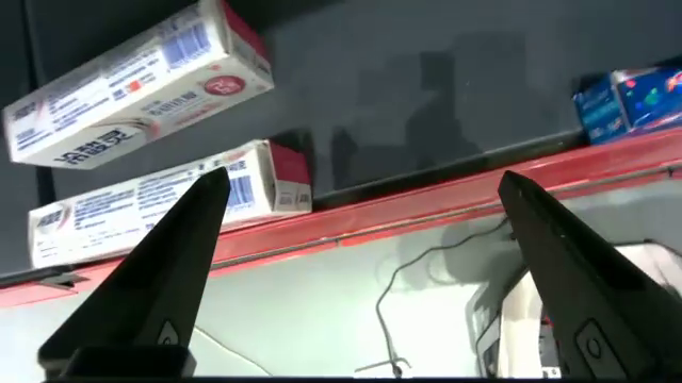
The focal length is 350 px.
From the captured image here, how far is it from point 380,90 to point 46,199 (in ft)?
1.02

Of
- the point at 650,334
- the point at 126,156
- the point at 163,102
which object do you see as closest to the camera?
the point at 650,334

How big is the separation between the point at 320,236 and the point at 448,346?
3.106 feet

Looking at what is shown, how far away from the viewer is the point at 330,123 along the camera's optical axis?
244 millimetres

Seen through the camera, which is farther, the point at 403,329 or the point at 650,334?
the point at 403,329

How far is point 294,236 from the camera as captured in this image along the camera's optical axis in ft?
0.89

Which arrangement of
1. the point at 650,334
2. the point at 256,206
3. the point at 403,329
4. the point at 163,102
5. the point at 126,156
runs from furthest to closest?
the point at 403,329 > the point at 126,156 > the point at 163,102 > the point at 256,206 > the point at 650,334

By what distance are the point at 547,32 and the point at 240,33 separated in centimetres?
18.9

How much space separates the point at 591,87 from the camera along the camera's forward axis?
0.18 metres

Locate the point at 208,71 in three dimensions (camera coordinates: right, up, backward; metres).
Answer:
(-0.081, 0.079, -0.218)

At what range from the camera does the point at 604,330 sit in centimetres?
7.6

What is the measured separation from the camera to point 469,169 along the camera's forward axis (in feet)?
0.72

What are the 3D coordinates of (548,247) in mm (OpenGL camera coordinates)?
(60, -14, -99)

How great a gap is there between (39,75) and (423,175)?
0.37m

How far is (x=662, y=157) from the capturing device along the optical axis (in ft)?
0.66

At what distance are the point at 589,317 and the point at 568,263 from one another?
14 millimetres

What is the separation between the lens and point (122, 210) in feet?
0.73

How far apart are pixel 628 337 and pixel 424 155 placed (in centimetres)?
16.4

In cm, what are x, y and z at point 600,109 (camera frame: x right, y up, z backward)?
(13.5, 4.6, -17.8)

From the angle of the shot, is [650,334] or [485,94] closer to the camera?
[650,334]

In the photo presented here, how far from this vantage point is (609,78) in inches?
6.52

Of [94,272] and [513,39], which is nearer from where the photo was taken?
[513,39]

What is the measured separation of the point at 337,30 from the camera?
0.809 feet
